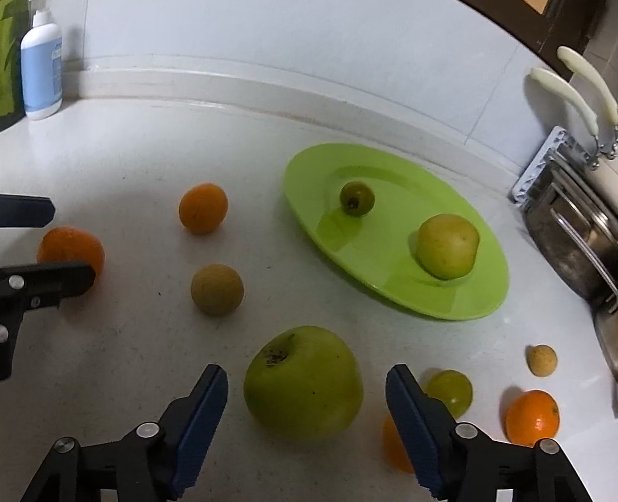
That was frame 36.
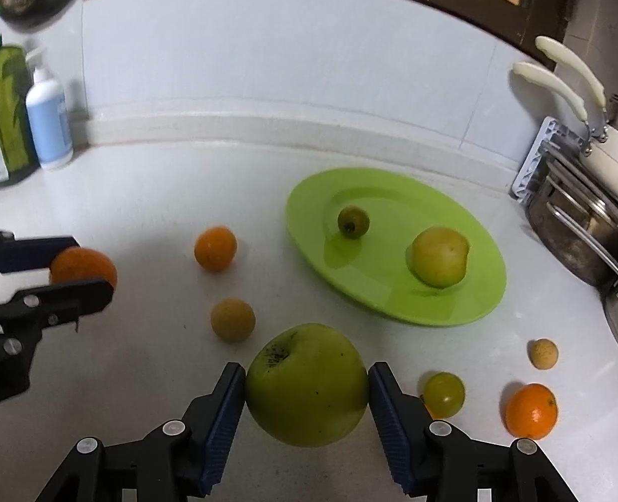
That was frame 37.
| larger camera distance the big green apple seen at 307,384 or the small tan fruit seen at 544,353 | small tan fruit |
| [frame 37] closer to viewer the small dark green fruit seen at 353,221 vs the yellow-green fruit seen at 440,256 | yellow-green fruit |
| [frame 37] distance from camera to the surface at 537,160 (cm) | 39.7 |
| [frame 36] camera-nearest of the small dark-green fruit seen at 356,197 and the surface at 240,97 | small dark-green fruit seen at 356,197 |
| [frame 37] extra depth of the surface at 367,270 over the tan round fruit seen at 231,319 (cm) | 7.1 |
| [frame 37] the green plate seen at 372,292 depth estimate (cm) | 21.9 |
